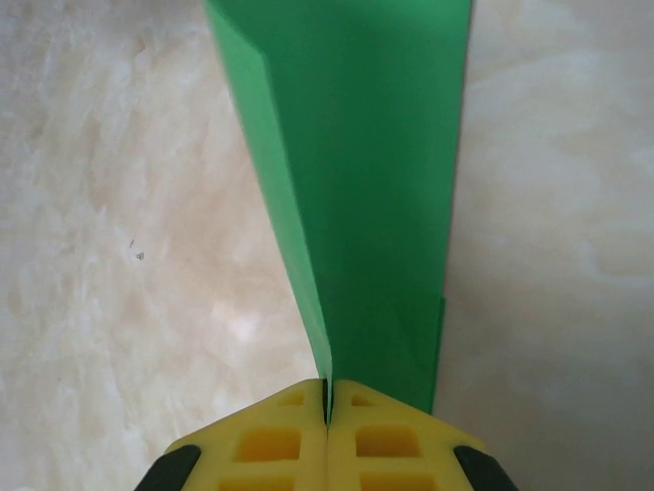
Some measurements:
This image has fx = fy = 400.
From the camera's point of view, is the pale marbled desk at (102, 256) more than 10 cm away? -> Yes.
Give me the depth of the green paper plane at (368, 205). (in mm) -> 107 mm.
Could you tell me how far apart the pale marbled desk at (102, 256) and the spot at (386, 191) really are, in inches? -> 5.8 in.
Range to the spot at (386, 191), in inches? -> 4.1 in.
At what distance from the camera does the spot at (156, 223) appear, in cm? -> 16.7 cm.
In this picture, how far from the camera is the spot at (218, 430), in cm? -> 6.8 cm.
